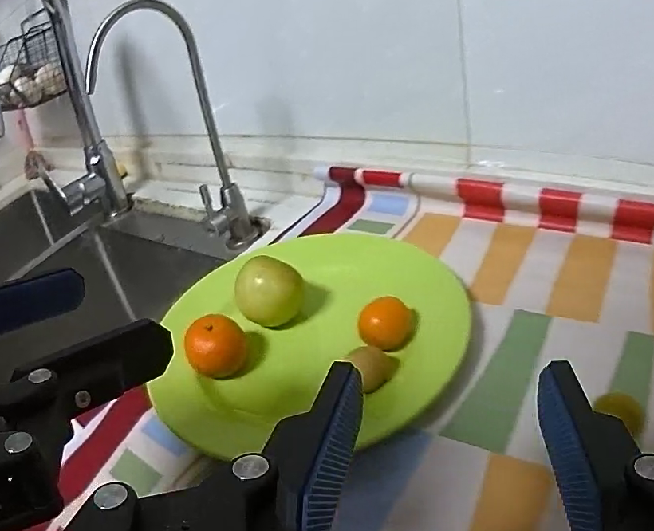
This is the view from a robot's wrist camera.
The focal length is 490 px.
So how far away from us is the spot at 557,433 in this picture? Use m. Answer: About 0.093 m.
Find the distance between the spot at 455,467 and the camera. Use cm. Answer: The camera is 23.0 cm from the spot at 455,467.
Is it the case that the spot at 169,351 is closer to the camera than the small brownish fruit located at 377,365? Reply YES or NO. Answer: YES
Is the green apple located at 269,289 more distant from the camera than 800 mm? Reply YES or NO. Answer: NO
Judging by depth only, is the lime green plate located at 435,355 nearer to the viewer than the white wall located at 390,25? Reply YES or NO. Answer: YES
